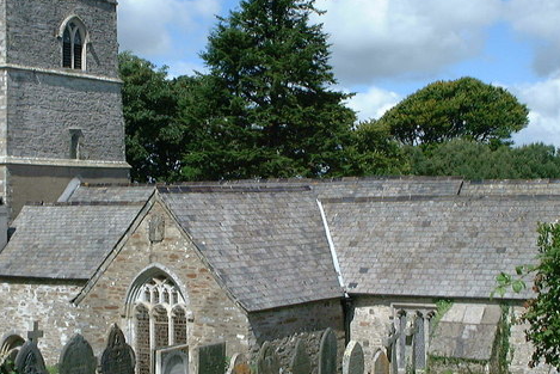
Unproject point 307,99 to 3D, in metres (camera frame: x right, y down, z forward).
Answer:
(1.39, -4.42, 43.90)

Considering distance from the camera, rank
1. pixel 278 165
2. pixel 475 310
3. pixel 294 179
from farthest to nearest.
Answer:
pixel 278 165 > pixel 294 179 > pixel 475 310

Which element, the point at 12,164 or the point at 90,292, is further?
the point at 12,164

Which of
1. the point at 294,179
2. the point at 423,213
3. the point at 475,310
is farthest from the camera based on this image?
the point at 294,179

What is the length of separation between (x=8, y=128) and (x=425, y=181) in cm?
1663

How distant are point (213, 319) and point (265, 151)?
2448 centimetres

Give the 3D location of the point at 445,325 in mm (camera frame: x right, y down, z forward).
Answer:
(3686, 3075, 19229)

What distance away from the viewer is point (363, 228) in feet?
76.4

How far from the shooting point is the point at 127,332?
20.1m

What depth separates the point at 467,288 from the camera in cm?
2022

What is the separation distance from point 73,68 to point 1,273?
11.9m

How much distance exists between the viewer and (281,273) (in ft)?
66.7

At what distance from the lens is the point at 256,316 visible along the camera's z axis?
730 inches

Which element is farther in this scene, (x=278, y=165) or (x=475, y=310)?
(x=278, y=165)

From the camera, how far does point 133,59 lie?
52.9 m

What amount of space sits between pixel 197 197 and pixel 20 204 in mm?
15732

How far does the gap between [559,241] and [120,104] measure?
32.9 m

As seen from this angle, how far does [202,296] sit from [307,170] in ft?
81.1

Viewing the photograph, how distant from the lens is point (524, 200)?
2211 cm

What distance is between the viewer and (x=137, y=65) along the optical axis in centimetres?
5117

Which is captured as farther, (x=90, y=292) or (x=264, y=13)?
(x=264, y=13)

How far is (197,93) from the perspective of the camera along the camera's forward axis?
44.5 meters

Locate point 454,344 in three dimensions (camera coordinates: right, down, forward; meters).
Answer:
(3.78, 3.41, 18.76)
